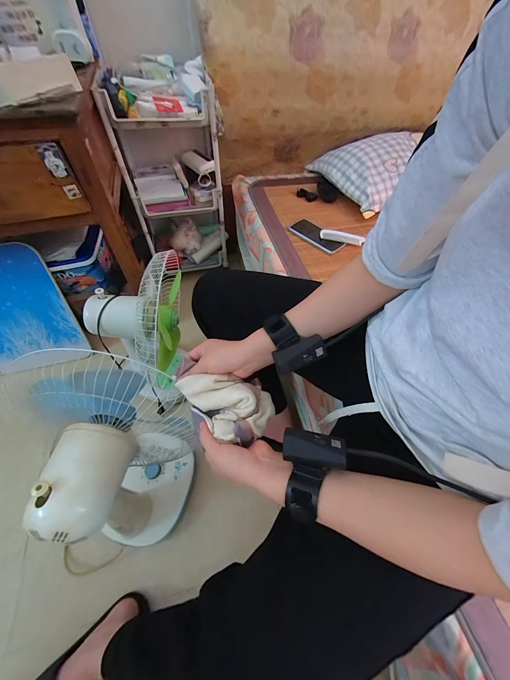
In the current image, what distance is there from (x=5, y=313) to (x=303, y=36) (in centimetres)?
117.1

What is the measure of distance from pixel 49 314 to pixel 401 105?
1.382 metres

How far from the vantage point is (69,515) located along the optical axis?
0.338 metres

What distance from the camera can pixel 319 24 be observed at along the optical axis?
74.8cm

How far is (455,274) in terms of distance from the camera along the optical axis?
0.224 metres

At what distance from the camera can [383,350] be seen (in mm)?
331

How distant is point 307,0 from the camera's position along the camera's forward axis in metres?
0.734

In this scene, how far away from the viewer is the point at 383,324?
34.2 centimetres

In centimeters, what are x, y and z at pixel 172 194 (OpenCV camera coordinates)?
(-27.9, -49.1, 87.8)

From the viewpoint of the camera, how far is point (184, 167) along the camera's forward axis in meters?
0.874

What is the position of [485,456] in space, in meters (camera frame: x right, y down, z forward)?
(0.234, 0.118, 0.265)

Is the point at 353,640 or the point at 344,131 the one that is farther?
the point at 344,131

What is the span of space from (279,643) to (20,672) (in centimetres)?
61.7

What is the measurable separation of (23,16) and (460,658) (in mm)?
1328

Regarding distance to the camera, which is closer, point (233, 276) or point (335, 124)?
point (233, 276)

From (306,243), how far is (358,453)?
61.7 cm

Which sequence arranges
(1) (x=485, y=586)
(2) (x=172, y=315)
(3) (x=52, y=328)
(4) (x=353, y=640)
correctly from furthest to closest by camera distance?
(3) (x=52, y=328) → (2) (x=172, y=315) → (4) (x=353, y=640) → (1) (x=485, y=586)

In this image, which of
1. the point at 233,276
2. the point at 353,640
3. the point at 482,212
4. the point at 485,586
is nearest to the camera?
the point at 482,212

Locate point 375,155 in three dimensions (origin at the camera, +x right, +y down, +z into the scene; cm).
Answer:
(40.1, -61.5, 87.2)

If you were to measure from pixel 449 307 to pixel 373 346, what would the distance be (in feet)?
0.402

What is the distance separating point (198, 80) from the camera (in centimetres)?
71.7

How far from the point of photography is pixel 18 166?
0.483 m

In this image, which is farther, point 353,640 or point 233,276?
point 233,276
